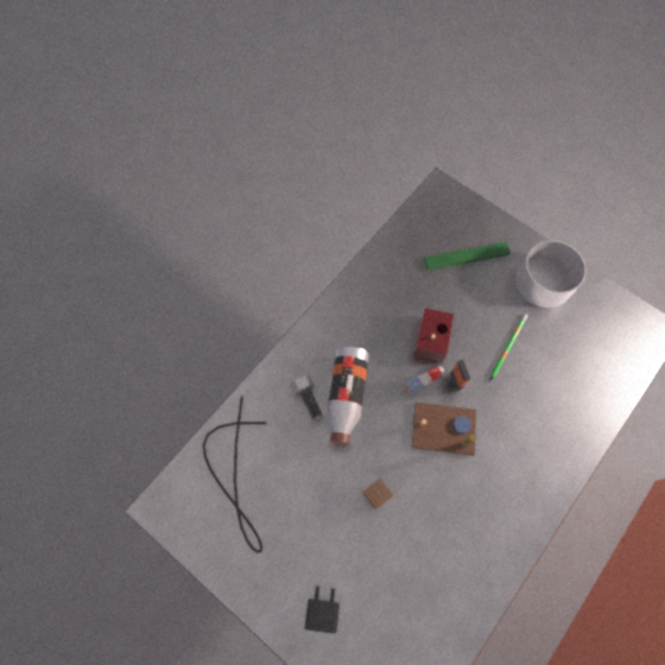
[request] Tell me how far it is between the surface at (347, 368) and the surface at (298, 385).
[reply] 81 millimeters
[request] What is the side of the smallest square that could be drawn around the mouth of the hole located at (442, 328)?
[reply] 19 millimeters
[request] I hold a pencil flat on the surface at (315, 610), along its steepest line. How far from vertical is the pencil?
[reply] 88°
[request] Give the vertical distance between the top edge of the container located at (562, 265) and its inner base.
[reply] 55 millimeters
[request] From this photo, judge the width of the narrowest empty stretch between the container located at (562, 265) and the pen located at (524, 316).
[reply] 27 millimeters
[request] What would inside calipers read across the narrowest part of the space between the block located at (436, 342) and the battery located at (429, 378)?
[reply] 10 millimeters
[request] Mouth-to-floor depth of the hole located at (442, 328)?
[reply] 30 millimeters
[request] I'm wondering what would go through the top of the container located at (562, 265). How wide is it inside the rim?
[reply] 93 millimeters
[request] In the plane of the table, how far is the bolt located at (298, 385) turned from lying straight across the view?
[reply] 64°
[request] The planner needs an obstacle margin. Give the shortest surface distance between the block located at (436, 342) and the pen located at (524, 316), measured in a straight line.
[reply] 78 millimeters
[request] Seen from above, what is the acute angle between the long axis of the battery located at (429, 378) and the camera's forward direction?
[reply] 60°
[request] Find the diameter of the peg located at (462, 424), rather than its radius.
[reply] 27 millimeters
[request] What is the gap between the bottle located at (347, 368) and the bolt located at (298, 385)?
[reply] 6 millimeters
